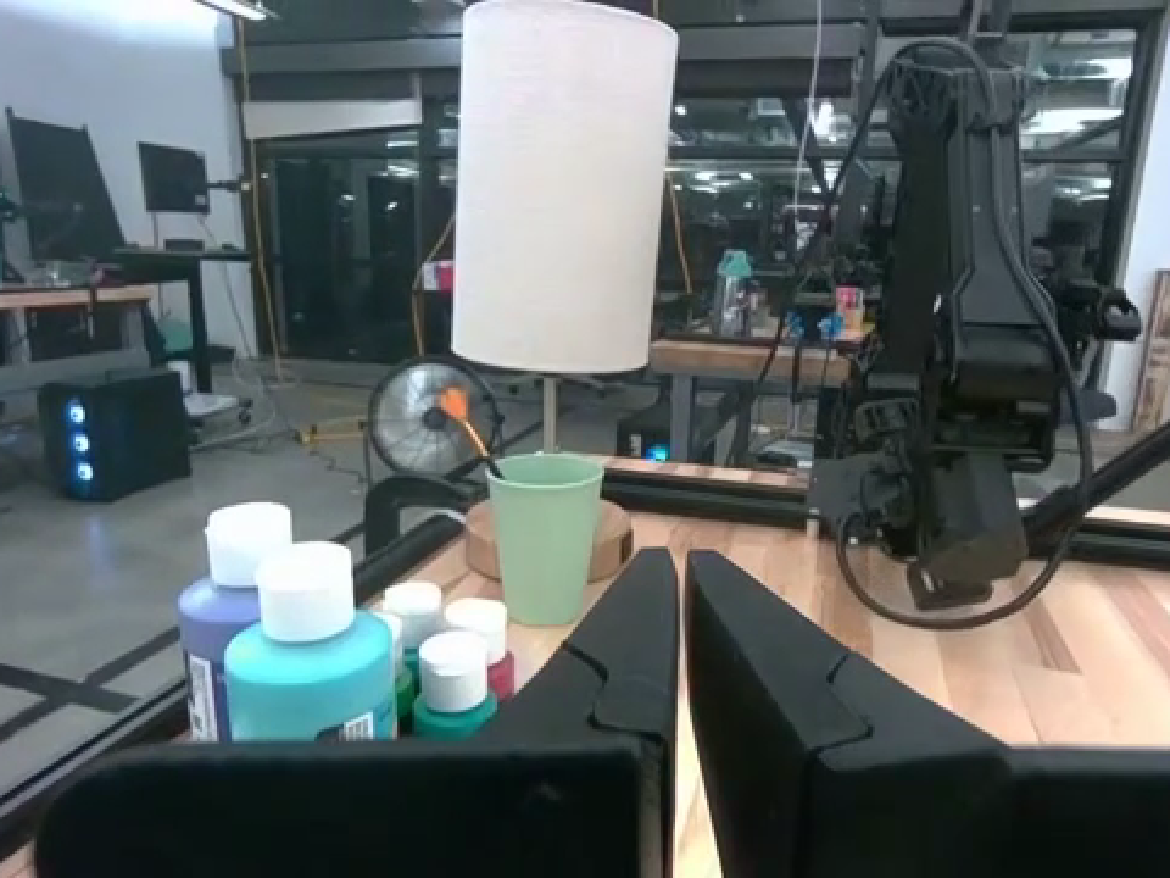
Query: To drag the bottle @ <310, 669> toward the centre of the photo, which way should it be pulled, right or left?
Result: Right
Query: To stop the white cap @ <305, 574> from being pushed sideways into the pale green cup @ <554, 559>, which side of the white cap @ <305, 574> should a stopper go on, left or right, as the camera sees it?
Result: Right
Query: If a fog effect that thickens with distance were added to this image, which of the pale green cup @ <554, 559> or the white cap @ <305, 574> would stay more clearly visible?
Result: The white cap
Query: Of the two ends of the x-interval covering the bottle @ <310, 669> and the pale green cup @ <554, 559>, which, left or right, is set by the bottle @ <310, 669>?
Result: Left
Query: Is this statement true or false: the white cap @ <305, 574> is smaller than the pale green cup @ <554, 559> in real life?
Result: True
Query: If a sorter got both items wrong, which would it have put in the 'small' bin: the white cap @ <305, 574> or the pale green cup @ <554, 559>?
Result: The pale green cup
